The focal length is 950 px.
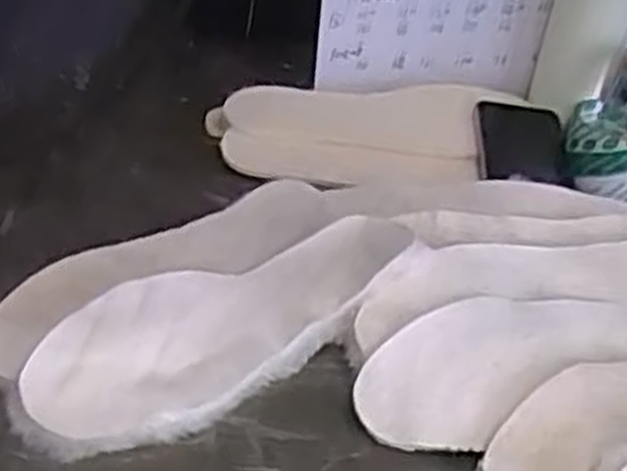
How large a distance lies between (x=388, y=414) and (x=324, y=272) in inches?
4.35

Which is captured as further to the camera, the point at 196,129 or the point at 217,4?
the point at 217,4

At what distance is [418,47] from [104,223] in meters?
0.360

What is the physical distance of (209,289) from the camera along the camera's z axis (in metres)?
0.606

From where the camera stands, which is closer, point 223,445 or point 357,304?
point 223,445

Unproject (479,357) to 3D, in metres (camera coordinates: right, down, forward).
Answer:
(0.099, 0.073, 0.586)

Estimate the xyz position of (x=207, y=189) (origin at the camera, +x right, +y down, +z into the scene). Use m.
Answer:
(-0.084, -0.037, 0.752)

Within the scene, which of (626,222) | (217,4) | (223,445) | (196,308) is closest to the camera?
(223,445)

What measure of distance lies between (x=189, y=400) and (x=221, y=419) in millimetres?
21

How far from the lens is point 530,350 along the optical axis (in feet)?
1.961

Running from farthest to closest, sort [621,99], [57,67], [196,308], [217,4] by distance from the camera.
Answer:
[217,4] → [57,67] → [621,99] → [196,308]

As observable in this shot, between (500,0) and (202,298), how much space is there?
424 mm

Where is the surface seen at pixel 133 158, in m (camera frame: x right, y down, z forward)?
(-0.151, -0.064, 0.788)

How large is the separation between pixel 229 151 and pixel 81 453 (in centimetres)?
35.3

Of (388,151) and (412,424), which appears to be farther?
(388,151)

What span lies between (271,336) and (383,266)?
0.085 metres

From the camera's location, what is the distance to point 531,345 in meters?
0.600

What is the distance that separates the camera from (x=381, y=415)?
21.87 inches

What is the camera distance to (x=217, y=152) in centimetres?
80.8

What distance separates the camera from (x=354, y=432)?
557 mm

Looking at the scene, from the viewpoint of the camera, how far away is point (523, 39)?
0.869m

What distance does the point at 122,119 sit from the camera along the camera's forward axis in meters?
0.855

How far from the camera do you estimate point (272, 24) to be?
3.452 feet
